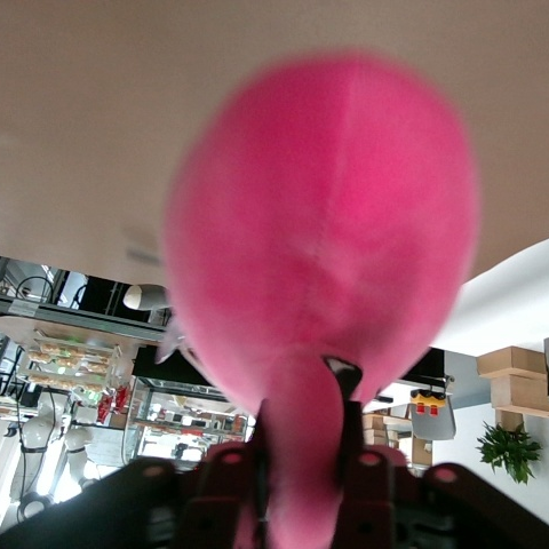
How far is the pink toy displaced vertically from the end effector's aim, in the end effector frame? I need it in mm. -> Up by 83 millimeters.
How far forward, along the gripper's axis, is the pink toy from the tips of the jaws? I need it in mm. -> 12 millimeters.
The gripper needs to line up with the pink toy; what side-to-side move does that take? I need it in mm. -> Right by 4 millimeters.
